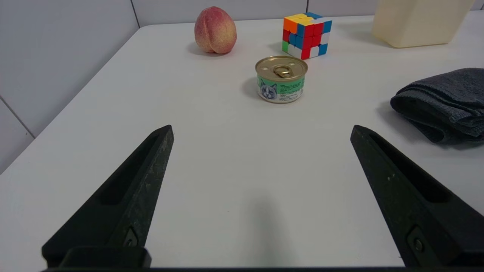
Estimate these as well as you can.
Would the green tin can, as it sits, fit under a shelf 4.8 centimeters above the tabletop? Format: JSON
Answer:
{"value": true}
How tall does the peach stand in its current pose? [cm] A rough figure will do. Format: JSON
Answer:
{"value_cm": 7}
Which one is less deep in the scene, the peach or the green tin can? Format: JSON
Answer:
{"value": "green tin can"}
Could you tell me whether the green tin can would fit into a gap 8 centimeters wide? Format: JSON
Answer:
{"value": true}
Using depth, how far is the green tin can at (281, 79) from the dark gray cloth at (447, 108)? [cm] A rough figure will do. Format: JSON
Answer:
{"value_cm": 16}
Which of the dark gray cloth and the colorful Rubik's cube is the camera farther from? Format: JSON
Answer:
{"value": "colorful Rubik's cube"}
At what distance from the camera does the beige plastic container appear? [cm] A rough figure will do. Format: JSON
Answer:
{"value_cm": 40}
